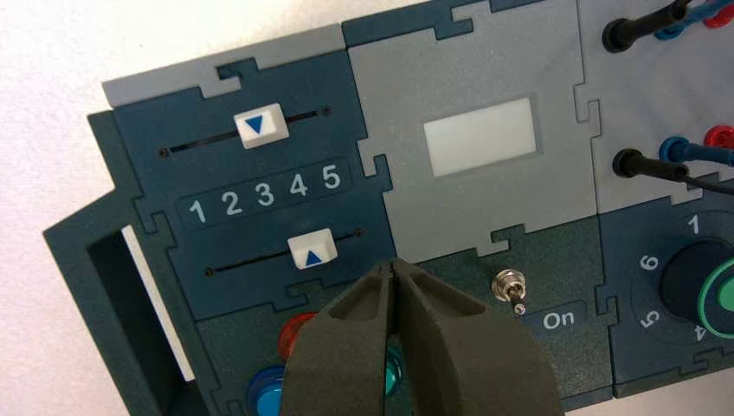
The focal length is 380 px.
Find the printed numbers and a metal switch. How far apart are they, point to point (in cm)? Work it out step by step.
Printed numbers: at (265, 193), depth ≈ 16.4 cm
Metal switch: at (510, 287), depth ≈ 17.9 cm
Difference in the image plane ≈ 12.1 cm
Depth difference = 17.9 - 16.4 = 1.5 cm
Distance = √(difference in the image plane² + depth difference²) = √(12.1² + 1.5²) = 12.2 cm
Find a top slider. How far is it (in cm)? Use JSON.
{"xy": [261, 126], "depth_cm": 14.3}
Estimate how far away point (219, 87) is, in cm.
15.3
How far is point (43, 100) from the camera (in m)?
0.227
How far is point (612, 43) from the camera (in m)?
0.161
